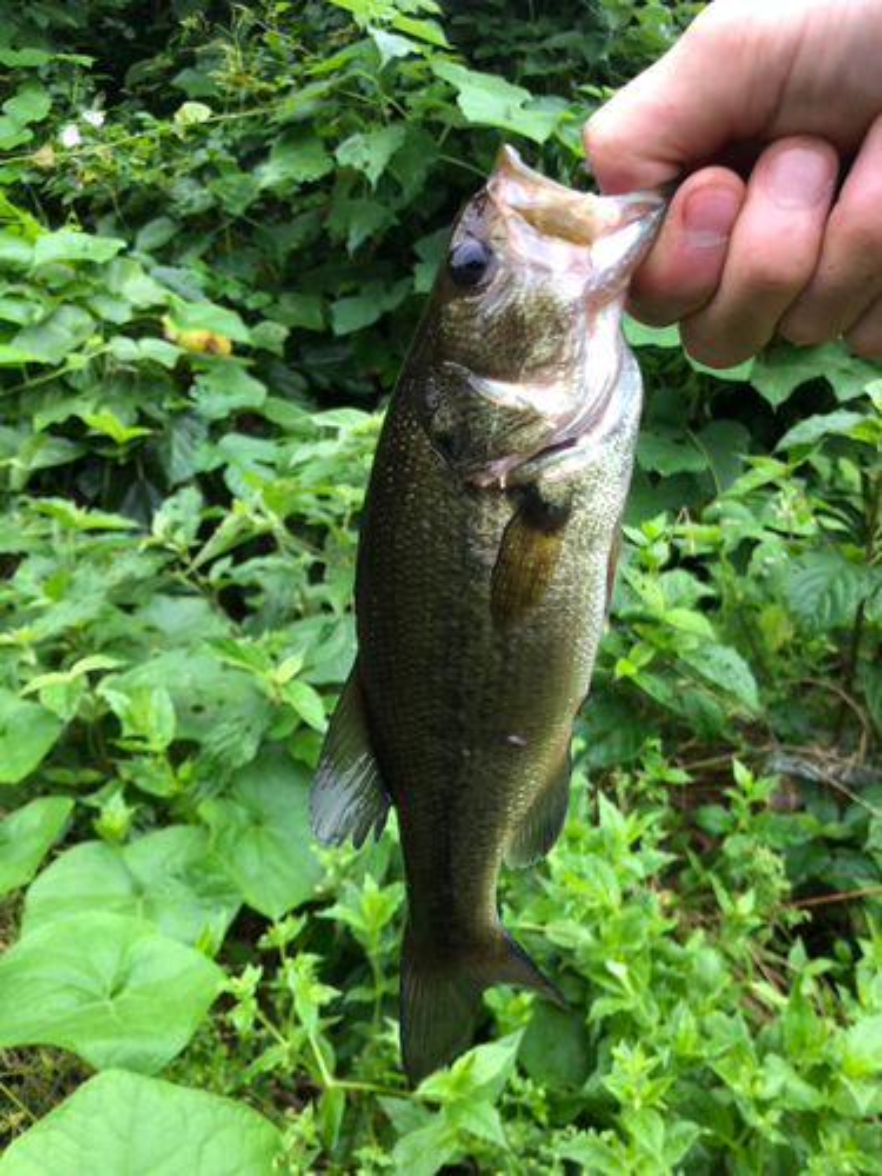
nearer to lens (the spot at x=471, y=368 / the broad heart-shaped leaf at x=139, y=885): The spot at x=471, y=368
measured depth of the spot at x=565, y=455: 278 mm
the broad heart-shaped leaf at x=139, y=885 to the spot at x=600, y=744 straight line: 229 mm
lens-to-spot at x=41, y=963 distance: 373 mm
